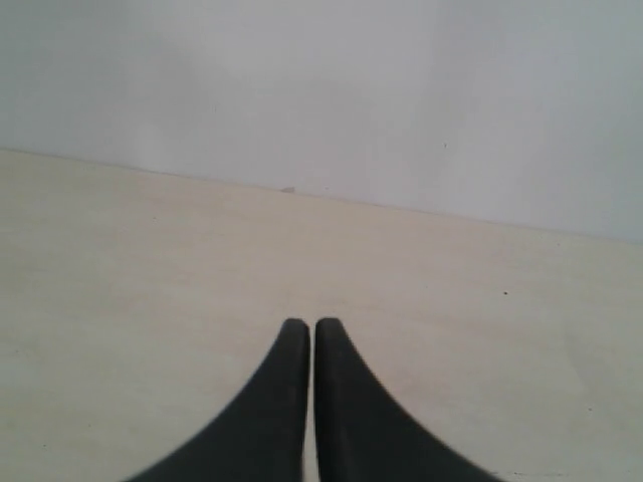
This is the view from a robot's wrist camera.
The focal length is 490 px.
<question>Estimate the distance between the camera and the spot at pixel (521, 187). (in mm)</question>
<answer>About 631 millimetres</answer>
<question>Estimate how far from the lens the spot at pixel (79, 306) is. (in mm)</question>
<answer>About 459 millimetres</answer>
<question>Between the spot at pixel (418, 261) and the spot at pixel (582, 458), which is nearer the lens?</question>
<answer>The spot at pixel (582, 458)</answer>
<question>In this picture, how far from the camera is the spot at pixel (540, 394) (mm)?</question>
<answer>About 388 millimetres</answer>
